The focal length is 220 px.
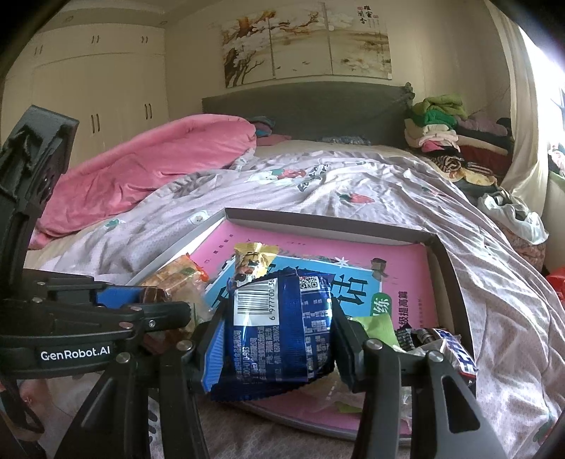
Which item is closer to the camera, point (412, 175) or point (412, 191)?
point (412, 191)

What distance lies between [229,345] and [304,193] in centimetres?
39.9

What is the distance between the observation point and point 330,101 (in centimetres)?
162.8

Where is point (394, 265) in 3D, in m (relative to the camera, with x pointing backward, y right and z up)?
(-0.216, 0.127, -0.020)

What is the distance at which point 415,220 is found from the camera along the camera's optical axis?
33.6cm

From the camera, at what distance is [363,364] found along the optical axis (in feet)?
0.223

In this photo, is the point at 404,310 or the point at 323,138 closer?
the point at 404,310

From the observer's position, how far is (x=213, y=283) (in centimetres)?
22.2

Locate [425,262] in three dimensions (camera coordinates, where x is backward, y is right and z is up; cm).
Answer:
(-20.4, 16.4, -1.7)

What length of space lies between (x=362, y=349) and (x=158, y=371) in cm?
8.0

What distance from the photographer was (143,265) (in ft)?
0.834

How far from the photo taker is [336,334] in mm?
89

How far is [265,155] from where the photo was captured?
1.040m

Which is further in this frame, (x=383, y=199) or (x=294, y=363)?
(x=383, y=199)

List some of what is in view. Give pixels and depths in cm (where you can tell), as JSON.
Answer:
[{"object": "brown cake", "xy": [154, 294], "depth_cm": 14.3}, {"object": "chocolate bar", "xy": [456, 353]}, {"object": "green wrapper", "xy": [378, 325], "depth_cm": 12.2}]

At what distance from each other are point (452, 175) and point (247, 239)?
1457 mm

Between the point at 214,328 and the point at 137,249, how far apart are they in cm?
25.9

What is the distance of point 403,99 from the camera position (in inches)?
53.22
